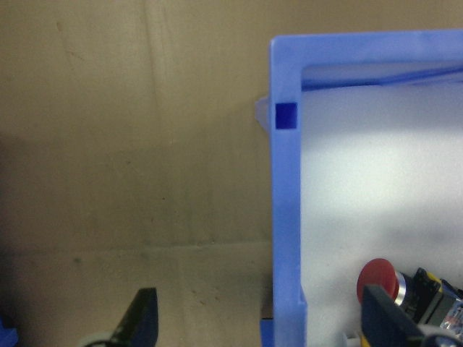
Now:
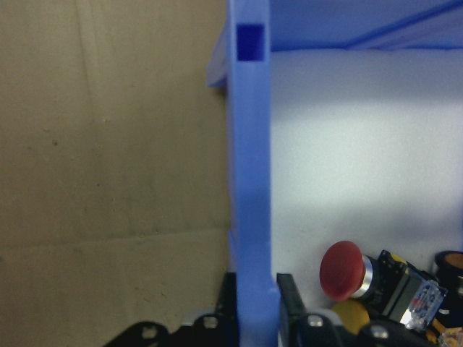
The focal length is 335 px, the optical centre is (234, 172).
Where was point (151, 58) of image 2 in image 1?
[213, 88]
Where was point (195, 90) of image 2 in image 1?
[251, 115]
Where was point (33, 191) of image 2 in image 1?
[108, 203]
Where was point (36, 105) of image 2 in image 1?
[114, 129]
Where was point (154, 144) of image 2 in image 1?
[213, 163]
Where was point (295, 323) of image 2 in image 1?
on the gripper
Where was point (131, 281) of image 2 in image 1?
[189, 285]
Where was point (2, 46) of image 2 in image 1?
[87, 79]
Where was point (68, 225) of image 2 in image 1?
[136, 233]
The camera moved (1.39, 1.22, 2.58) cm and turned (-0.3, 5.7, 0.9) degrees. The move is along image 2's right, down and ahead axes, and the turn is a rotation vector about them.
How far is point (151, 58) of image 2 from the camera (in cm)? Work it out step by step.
Same point in image 1: (213, 88)
Lens distortion: small
Corrected for the turn = (213, 88) rotated by (0.3, -5.7, -0.9) degrees = (178, 86)
Shift in y = 86 - 58 = 28 px
Pixels from centre = 86 - 172 = -86 px
Depth = (focal length * move down - pixels from centre * move ahead) / shift = (335 * 1.22 - (-86) * 2.58) / 28 = (408.7 - (-221.88)) / 28 = 630.58 / 28 = 22.5 cm
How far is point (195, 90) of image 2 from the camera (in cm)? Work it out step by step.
Same point in image 1: (251, 115)
Lens distortion: small
Corrected for the turn = (251, 115) rotated by (0.3, -5.7, -0.9) degrees = (217, 113)
Shift in y = 113 - 90 = 23 px
Pixels from centre = 113 - 172 = -59 px
Depth = (focal length * move down - pixels from centre * move ahead) / shift = (335 * 1.22 - (-59) * 2.58) / 23 = (408.7 - (-152.22)) / 23 = 560.92 / 23 = 24.4 cm
